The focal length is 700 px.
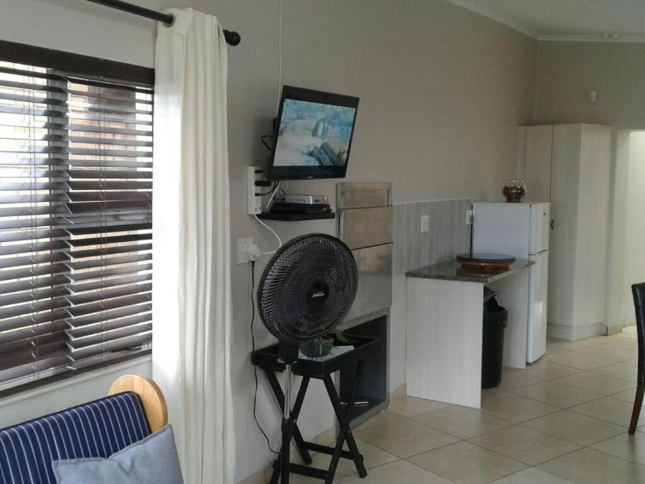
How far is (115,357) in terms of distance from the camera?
2790 mm

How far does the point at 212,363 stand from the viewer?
116 inches

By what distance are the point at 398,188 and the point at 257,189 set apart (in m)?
1.51

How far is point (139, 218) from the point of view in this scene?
287 centimetres

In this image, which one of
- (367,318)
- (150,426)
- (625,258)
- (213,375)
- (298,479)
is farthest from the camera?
(625,258)

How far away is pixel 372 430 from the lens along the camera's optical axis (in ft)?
14.1

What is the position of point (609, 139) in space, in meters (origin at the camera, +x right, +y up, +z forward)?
(2.69, 0.96, 6.48)

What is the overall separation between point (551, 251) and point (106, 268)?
485 cm

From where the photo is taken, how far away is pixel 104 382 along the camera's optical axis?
8.89ft

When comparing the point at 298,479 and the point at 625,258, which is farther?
the point at 625,258

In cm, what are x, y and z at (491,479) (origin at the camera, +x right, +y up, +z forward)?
(88, -123, 361)

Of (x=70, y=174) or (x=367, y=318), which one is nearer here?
(x=70, y=174)

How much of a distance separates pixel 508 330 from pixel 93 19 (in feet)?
13.6

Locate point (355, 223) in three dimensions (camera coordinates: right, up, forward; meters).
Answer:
(0.20, 0.11, 4.20)

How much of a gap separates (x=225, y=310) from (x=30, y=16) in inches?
53.9

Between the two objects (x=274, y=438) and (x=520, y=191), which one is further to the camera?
(x=520, y=191)

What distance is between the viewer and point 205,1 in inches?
119

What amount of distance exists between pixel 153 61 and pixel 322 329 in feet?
4.37

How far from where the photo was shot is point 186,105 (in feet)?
9.13

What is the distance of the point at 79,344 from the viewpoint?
8.68 ft

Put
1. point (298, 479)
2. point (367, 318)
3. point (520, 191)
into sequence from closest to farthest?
point (298, 479) < point (367, 318) < point (520, 191)

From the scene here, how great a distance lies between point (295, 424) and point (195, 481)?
2.28ft

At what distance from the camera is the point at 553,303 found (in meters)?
6.58
